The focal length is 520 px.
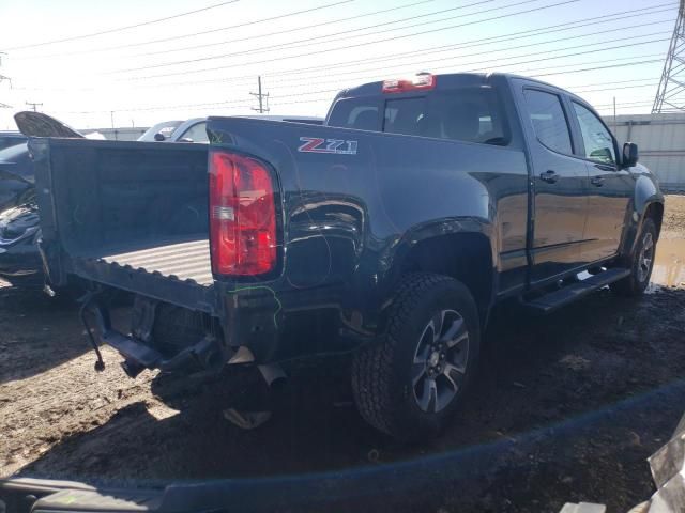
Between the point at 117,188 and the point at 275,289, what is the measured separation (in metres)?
1.81

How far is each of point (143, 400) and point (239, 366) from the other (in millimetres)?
1515

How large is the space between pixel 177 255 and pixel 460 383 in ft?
6.13

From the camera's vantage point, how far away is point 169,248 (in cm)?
337

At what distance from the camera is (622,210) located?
16.7ft

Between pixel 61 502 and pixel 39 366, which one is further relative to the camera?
pixel 39 366

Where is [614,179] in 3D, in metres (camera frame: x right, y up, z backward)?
(2.57, 0.73, -4.87)

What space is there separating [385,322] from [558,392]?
5.70 feet

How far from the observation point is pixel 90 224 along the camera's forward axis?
3297mm

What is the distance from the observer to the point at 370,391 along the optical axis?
2631 mm

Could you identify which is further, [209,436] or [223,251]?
[209,436]

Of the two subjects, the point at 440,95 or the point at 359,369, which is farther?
the point at 440,95

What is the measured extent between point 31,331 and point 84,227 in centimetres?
223

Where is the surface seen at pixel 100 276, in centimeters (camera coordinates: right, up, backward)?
(-141, -12, -301)

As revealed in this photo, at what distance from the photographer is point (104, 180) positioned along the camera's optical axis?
328 cm

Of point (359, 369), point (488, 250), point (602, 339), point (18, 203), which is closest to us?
point (359, 369)

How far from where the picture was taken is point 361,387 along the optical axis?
266cm

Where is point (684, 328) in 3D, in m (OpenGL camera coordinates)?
(3.22, -0.68, -4.86)

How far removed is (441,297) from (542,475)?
1.03 metres

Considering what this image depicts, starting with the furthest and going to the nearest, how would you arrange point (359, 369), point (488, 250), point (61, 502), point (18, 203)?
1. point (18, 203)
2. point (488, 250)
3. point (359, 369)
4. point (61, 502)

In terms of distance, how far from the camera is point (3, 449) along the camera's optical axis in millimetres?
2930

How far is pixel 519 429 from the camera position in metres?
3.09

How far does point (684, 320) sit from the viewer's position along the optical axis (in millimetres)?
5117
